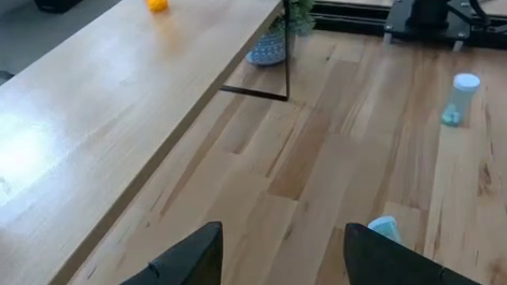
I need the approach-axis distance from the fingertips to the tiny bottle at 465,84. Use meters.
0.31 meters.
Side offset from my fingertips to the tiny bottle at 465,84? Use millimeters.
Right: 226 millimeters.
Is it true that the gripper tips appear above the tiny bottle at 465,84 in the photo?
No.
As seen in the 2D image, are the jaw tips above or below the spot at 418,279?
Above.
